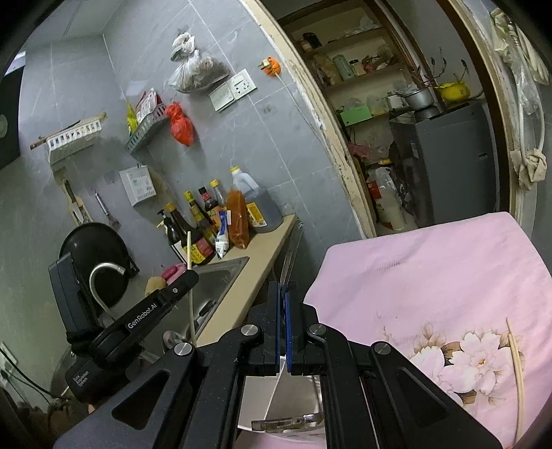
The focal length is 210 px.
Depth comparison between point (409, 165) and point (366, 85): which is farther?
Answer: point (366, 85)
Next, the distance between point (284, 317) and point (267, 169). Measure in mm. No need to be exact. Number only.
Answer: 687
how far away is point (267, 169) from the camera in this shot
Measure in mm. No need to be exact. Number only.
Answer: 725
Estimate the real-world distance between point (210, 107) and point (254, 331). Measure in mm. No need to be exact. Number only.
Answer: 794
